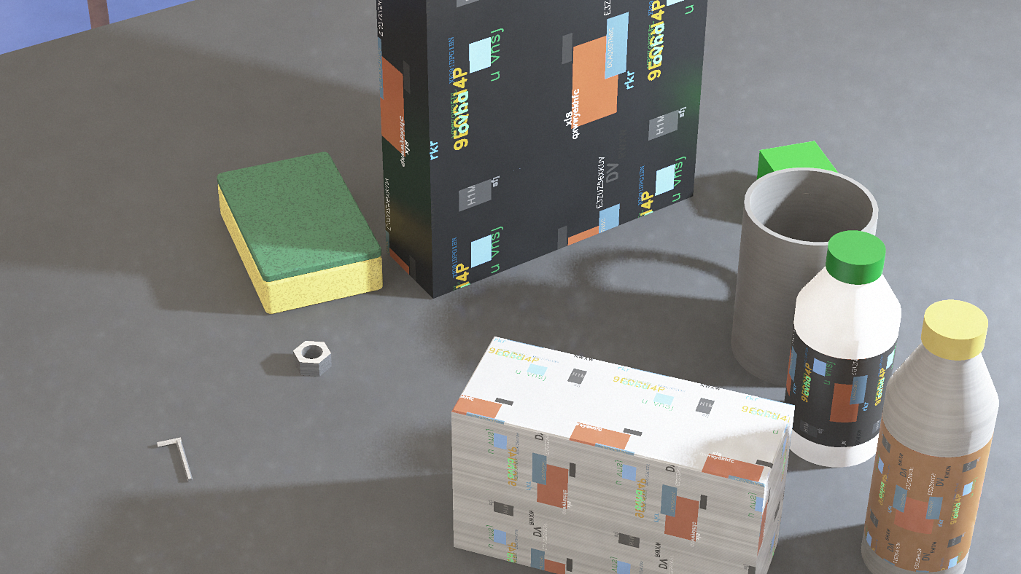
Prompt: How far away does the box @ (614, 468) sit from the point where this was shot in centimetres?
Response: That's 99 cm.

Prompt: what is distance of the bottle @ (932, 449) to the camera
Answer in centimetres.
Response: The bottle @ (932, 449) sits about 98 cm away.

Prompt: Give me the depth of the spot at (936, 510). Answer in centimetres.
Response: Depth: 100 cm.

